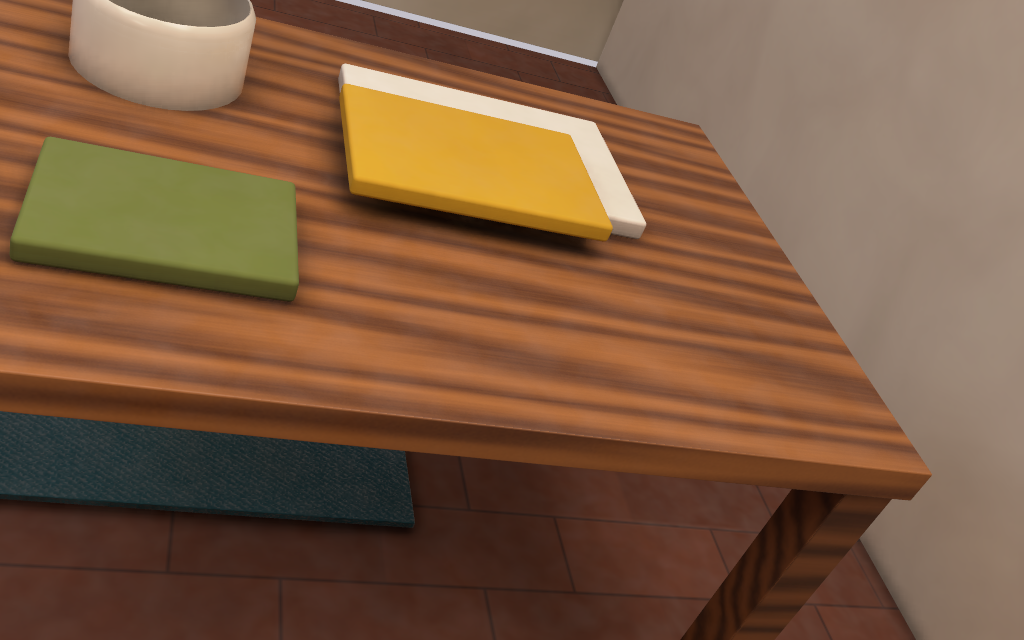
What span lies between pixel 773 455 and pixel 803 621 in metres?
0.862

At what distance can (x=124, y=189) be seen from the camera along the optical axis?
0.839 m

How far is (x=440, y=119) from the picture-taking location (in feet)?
3.590

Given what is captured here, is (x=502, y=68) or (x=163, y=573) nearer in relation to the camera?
(x=163, y=573)

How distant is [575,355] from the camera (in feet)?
3.000

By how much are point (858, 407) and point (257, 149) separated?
0.671m

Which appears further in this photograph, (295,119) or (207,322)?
(295,119)

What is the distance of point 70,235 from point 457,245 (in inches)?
14.44

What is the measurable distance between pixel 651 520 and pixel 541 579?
0.274m

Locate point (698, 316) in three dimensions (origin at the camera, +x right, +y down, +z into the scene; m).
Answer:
(0.198, -0.004, 1.044)

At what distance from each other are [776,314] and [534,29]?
2.376 metres

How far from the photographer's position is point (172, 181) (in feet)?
2.860

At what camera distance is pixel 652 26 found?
298.0 cm

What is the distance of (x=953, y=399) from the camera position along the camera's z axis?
5.529 ft

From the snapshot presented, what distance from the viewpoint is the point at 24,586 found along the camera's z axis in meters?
1.224

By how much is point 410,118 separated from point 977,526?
1.159 meters

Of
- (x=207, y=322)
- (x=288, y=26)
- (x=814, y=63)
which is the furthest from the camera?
(x=814, y=63)

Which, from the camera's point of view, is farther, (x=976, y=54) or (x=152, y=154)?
(x=976, y=54)

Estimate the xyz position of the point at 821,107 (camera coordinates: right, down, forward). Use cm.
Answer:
(67.5, -46.4, 214.5)

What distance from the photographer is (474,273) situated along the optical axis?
964 millimetres

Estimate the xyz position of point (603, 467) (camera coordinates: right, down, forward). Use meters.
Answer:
(0.080, 0.129, 0.860)

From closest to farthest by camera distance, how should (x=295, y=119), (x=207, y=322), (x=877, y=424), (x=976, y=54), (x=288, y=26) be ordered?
(x=207, y=322), (x=877, y=424), (x=295, y=119), (x=288, y=26), (x=976, y=54)

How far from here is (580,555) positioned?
1.579 metres
